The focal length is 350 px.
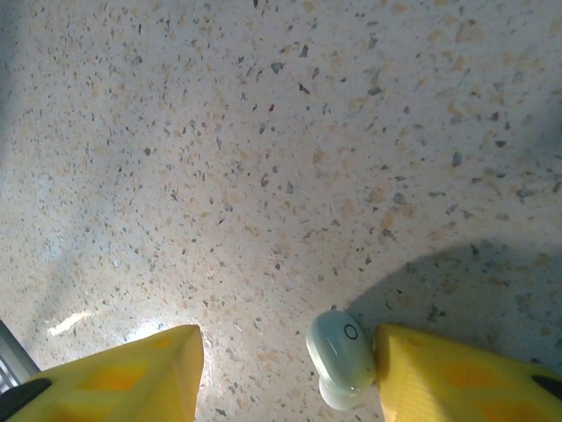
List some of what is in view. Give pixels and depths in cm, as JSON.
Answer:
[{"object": "earbud", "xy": [342, 356], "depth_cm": 8.5}, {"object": "speckled table", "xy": [264, 176], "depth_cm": 11.0}]

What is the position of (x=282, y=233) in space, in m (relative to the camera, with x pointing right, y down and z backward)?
(0.000, 0.006, -0.108)

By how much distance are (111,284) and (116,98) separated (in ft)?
0.301

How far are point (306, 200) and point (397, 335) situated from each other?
0.044 meters

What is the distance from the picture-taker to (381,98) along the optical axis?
8.6 cm

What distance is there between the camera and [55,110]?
0.186 metres

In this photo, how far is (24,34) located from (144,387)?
22.8cm

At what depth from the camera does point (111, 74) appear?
15.2 cm

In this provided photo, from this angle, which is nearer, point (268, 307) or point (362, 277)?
point (362, 277)

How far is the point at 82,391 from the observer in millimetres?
60

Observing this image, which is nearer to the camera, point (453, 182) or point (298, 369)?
point (453, 182)

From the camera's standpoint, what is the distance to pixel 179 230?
137 mm

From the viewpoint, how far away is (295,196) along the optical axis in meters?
0.104

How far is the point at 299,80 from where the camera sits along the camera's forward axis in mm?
98

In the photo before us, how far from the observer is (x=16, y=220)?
24.2 cm

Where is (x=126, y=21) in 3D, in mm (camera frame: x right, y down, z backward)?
(-64, -80, -140)

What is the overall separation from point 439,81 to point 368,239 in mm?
42

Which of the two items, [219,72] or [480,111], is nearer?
[480,111]
